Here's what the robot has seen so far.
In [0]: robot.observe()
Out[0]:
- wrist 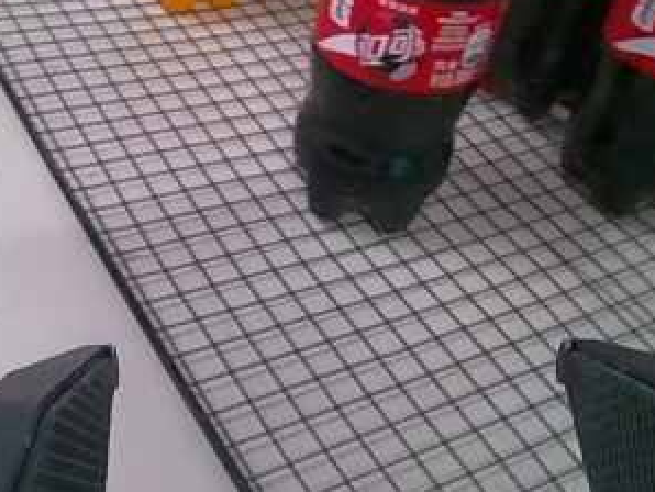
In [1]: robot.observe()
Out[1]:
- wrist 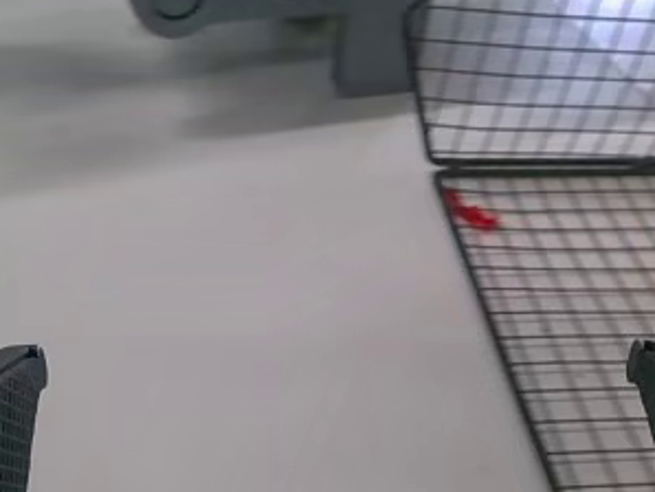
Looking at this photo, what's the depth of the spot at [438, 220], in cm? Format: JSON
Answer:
{"answer_cm": 35.1}
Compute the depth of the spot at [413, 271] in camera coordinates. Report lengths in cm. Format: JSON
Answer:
{"answer_cm": 32.3}
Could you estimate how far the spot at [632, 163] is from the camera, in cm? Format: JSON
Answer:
{"answer_cm": 39.5}
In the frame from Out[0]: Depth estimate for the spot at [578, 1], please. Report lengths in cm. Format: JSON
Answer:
{"answer_cm": 36.9}
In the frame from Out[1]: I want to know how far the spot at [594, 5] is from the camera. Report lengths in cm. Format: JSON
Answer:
{"answer_cm": 50.3}
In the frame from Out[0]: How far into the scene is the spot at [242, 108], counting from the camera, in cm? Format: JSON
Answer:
{"answer_cm": 39.8}
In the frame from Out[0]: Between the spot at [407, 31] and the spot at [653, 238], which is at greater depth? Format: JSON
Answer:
{"answer": "spot at [653, 238]"}
